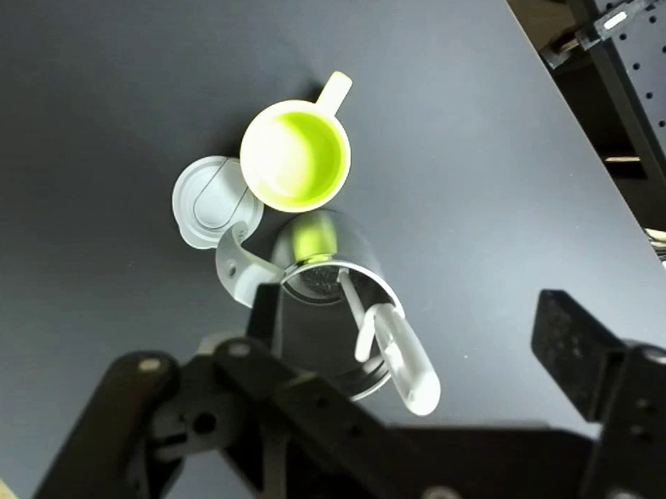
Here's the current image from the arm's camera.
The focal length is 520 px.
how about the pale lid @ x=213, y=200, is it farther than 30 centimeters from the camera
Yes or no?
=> yes
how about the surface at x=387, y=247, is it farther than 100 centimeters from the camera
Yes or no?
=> no
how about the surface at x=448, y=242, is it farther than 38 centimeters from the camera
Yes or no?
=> yes
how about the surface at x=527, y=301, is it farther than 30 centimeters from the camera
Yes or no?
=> yes
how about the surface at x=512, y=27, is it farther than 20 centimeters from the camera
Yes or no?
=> yes
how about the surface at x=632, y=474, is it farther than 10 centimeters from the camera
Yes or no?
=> no
